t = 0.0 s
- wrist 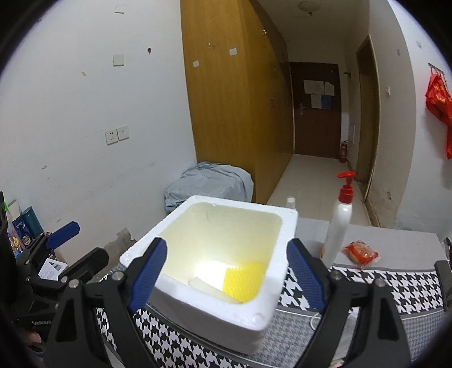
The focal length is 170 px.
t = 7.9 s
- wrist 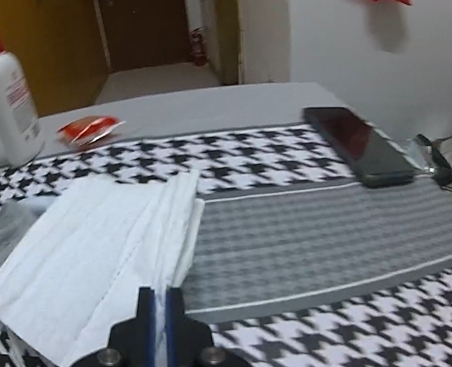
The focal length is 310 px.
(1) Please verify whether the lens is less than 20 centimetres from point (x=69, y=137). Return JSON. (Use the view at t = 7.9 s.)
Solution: {"result": false}
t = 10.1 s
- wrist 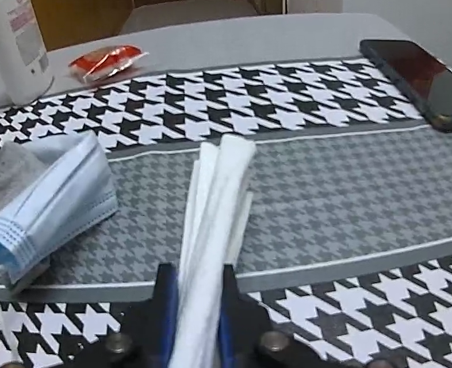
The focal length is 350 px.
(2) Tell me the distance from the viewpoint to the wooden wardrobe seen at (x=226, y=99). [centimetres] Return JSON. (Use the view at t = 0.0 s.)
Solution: {"result_cm": 124.7}
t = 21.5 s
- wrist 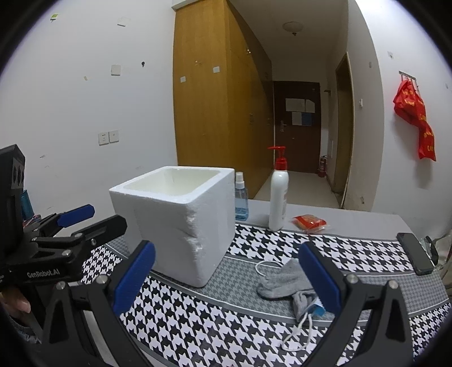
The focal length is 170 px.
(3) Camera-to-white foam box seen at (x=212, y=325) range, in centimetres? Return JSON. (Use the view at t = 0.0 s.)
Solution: {"result_cm": 13.0}
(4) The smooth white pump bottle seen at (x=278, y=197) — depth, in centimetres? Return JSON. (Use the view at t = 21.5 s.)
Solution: {"result_cm": 37.2}
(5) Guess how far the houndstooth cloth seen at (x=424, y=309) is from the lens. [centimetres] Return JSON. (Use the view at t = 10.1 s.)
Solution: {"result_cm": 14.3}
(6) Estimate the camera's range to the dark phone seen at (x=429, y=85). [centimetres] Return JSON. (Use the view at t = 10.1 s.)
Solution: {"result_cm": 27.2}
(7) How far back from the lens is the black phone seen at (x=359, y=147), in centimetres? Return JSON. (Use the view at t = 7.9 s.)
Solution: {"result_cm": 31.5}
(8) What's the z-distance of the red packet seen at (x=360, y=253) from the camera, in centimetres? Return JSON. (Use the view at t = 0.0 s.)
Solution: {"result_cm": 27.8}
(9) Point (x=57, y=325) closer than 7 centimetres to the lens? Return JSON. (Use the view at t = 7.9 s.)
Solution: {"result": false}
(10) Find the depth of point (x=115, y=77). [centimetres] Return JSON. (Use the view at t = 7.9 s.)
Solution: {"result_cm": 333.0}
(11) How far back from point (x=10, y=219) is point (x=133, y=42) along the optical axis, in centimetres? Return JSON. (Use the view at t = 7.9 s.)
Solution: {"result_cm": 315.9}
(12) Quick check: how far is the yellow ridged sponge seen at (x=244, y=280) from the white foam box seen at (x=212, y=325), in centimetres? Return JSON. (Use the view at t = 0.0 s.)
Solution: {"result_cm": 16.2}
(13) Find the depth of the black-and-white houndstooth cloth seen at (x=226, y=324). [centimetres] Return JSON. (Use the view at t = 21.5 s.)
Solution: {"result_cm": 19.1}
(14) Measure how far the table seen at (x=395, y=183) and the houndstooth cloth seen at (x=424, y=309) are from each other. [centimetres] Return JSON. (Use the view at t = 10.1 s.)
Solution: {"result_cm": 8.8}
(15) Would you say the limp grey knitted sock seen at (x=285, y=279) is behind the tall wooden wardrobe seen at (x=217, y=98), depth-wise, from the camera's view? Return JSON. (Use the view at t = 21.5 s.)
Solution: {"result": false}
